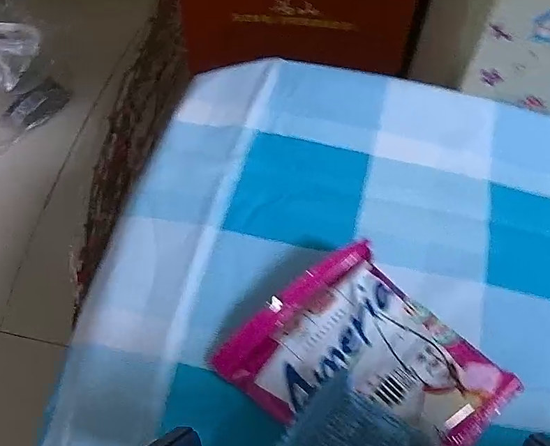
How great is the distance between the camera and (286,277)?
0.195m

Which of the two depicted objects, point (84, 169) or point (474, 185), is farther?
point (84, 169)

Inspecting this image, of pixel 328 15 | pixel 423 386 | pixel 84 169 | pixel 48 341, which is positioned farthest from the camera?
pixel 84 169

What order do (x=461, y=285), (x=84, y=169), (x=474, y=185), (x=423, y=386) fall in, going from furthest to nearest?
(x=84, y=169), (x=474, y=185), (x=461, y=285), (x=423, y=386)

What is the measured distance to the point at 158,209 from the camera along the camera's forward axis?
0.698ft

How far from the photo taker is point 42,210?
1.789 ft

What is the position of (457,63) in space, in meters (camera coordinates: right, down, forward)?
(0.090, -0.085, 0.248)

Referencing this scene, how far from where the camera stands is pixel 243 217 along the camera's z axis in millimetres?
209

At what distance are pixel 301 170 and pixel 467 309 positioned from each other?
0.090 meters

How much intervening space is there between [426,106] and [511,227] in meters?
0.074

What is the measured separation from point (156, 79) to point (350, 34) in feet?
0.893

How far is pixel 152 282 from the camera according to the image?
19.5 cm

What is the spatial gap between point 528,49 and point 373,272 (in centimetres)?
13.6

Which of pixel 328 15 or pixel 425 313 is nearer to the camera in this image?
pixel 425 313

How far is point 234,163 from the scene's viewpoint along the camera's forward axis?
224 millimetres

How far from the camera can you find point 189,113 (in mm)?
242

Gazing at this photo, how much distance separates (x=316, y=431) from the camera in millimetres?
144

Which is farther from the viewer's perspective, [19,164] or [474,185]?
[19,164]

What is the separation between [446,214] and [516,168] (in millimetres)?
48

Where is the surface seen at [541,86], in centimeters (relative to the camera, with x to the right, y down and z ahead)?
(12.8, -7.4, 23.0)

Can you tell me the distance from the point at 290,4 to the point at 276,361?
0.343 metres

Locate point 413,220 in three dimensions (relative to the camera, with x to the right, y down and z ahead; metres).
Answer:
(0.056, -0.002, 0.207)

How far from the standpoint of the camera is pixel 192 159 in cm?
22.6
